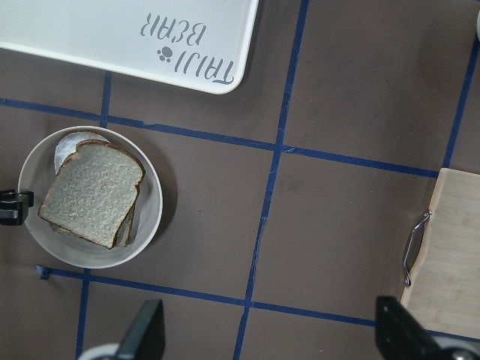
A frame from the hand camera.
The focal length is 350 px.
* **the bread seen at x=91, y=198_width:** 4.1 inches
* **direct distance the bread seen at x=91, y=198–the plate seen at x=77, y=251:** 4.0 inches
